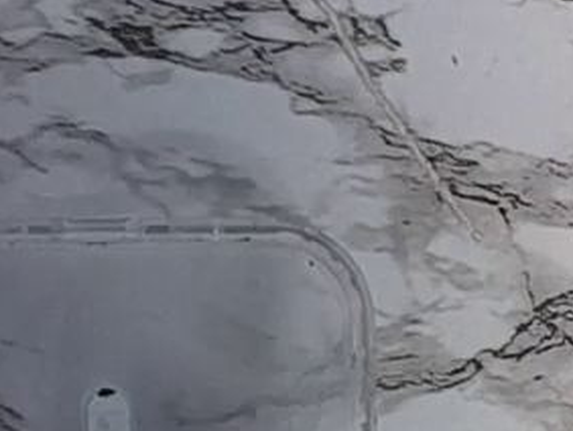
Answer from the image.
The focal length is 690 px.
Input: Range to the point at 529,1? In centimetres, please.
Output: About 13.0 centimetres from the camera.
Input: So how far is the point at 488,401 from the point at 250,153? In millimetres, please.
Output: Straight line: 62 millimetres.
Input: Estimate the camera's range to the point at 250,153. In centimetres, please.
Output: Its depth is about 11.3 centimetres.
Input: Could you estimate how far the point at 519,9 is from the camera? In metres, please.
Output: Its depth is about 0.129 metres.
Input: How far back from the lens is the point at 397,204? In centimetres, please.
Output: About 11.9 centimetres from the camera.
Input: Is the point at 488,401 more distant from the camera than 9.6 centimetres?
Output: Yep.
